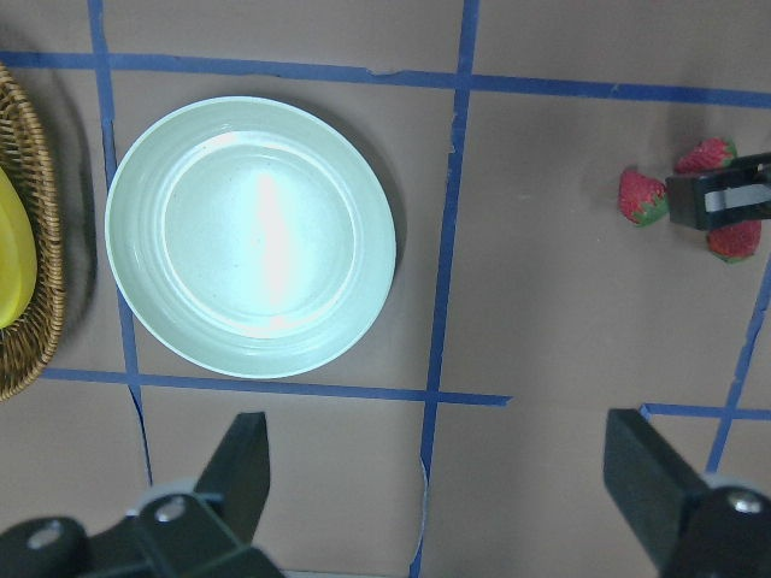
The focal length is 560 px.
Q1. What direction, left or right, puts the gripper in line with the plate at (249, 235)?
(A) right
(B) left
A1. B

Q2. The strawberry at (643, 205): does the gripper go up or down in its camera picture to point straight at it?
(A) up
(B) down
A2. A

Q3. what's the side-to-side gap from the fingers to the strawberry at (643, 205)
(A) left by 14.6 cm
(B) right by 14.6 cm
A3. B

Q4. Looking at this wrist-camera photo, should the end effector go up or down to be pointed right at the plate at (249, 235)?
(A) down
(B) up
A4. B

